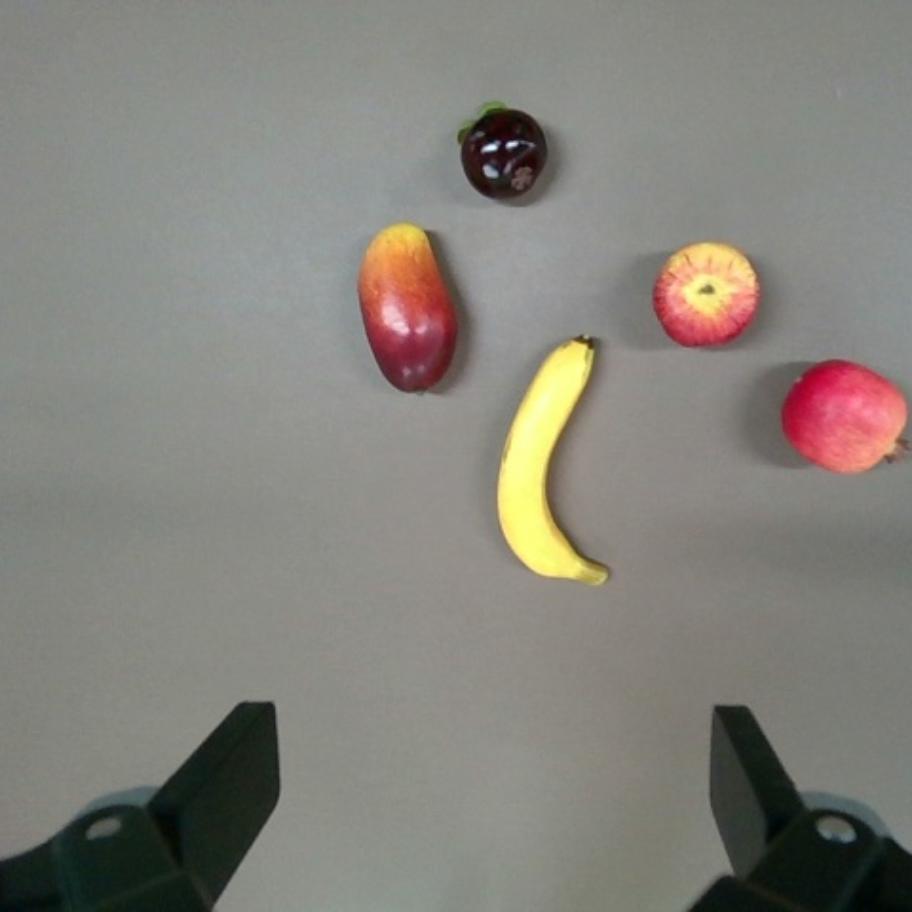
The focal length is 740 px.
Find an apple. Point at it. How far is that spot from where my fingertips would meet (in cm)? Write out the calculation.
Where the fingertips would meet: pixel (493, 742), depth ≈ 16.4 cm
Apple: pixel (705, 293), depth ≈ 48.8 cm
Forward = object depth − fingertip depth = 48.8 − 16.4 = 32.4 cm
Right of the fingertips ≈ 12.0 cm
Down from the fingertips ≈ -17.5 cm
Total distance = √(forward² + right² + down²) = √(32.4² + 12.0² + (-17.5)²) = 38.7 cm
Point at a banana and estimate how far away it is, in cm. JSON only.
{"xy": [531, 531], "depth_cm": 56.4}
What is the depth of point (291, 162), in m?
0.57
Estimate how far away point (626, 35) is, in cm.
52.3
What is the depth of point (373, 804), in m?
0.66
